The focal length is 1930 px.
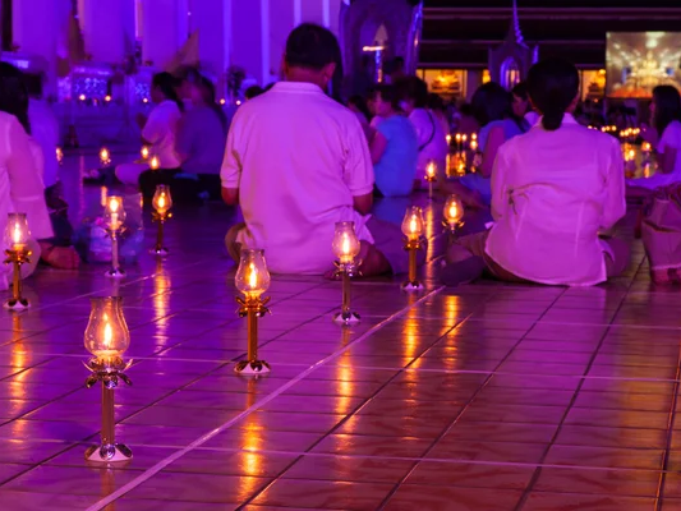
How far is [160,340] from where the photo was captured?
281 inches

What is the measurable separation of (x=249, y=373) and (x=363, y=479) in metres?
1.68

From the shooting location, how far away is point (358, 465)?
15.7 ft

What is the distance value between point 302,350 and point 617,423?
1711 millimetres

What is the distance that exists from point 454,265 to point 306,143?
3.01 ft

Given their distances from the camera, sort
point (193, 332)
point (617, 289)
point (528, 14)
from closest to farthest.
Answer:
point (193, 332), point (617, 289), point (528, 14)

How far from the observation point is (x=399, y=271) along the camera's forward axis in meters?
9.55

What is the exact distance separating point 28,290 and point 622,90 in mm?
42675

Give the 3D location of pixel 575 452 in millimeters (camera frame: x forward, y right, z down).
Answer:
(4961, 603, 506)

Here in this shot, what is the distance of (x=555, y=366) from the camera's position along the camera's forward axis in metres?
6.45

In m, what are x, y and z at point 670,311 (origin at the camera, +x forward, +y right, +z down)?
(8.13, 1.38, 0.23)

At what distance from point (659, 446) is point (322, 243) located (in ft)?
14.2

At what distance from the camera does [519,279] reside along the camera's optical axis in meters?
9.02

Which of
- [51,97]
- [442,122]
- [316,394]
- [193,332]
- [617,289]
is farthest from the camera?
[51,97]

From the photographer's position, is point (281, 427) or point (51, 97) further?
point (51, 97)

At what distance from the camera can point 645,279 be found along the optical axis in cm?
945

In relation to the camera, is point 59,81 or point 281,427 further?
point 59,81

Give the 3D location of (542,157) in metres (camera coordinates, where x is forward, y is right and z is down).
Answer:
(8.86, 0.92, -0.45)

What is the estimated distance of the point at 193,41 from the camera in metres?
37.0

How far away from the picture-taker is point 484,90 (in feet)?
51.6

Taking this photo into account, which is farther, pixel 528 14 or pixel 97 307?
pixel 528 14

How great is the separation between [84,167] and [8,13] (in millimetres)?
8129

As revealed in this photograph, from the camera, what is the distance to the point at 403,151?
1637 cm
